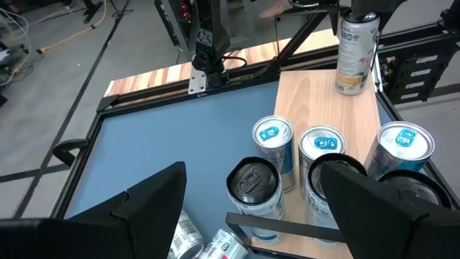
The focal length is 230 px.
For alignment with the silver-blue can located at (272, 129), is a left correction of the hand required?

no

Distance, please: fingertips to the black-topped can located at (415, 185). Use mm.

178 mm

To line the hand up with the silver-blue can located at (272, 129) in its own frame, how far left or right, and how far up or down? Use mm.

right: 40 mm, down: 46 mm

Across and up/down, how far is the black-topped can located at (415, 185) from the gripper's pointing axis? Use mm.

right: 150 mm, down: 58 mm

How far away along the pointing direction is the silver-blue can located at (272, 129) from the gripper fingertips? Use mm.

187 mm

